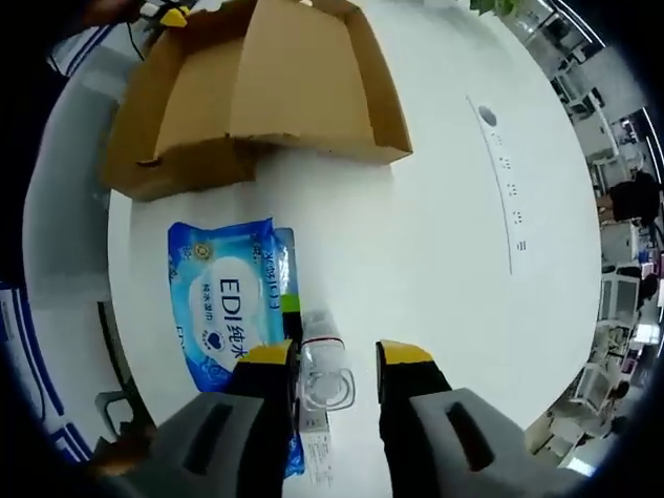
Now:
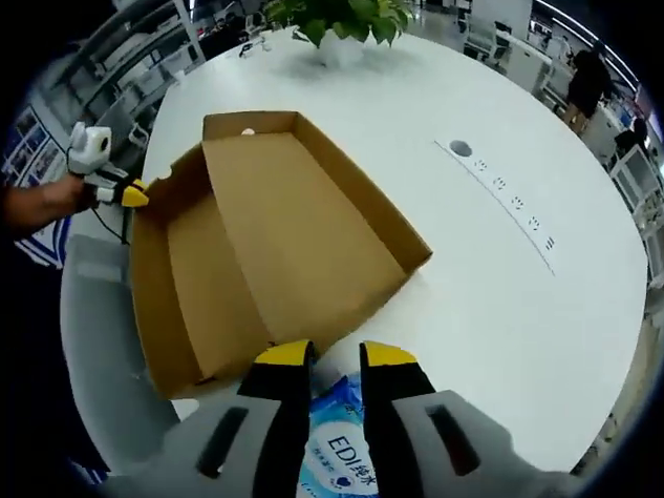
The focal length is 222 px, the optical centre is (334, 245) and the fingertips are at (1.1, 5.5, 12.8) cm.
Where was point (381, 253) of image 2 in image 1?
[363, 123]
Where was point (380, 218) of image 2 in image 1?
[378, 101]
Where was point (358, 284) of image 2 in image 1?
[330, 128]
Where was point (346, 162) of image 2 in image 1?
[375, 53]
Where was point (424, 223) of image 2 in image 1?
[418, 138]
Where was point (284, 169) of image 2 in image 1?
[321, 39]
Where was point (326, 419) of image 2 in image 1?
[229, 253]
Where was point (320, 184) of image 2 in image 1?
[345, 63]
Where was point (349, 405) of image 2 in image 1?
[260, 245]
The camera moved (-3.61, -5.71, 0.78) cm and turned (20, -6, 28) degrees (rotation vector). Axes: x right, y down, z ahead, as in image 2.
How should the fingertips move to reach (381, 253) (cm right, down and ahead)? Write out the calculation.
In image 1: (363, 123)
Lens distortion: too large to triangulate
Estimated depth ≈ 23.1 cm
Right of the camera = (x - centre x) * depth / focal length = (381 - 334) * 23.1 / 222 = 4.9 cm
Down from the camera = (y - centre y) * depth / focal length = (253 - 245) * 23.1 / 222 = 0.8 cm
Offset = (right, down, depth) - fingertips = (4.9, 0.8, 23.1) - (1.1, 5.5, 12.8) = (3.8, -4.7, 10.3) cm
Would the fingertips close on that exact spot? no
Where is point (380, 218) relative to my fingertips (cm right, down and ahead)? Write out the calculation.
In image 1: (378, 101)
Lens distortion: too large to triangulate
Estimated depth ≈ 23.8 cm
Right of the camera = (x - centre x) * depth / focal length = (380 - 334) * 23.8 / 222 = 4.9 cm
Down from the camera = (y - centre y) * depth / focal length = (218 - 245) * 23.8 / 222 = -2.9 cm
Offset = (right, down, depth) - fingertips = (4.9, -2.9, 23.8) - (1.1, 5.5, 12.8) = (3.8, -8.4, 11.0) cm
Would the fingertips close on that exact spot? no
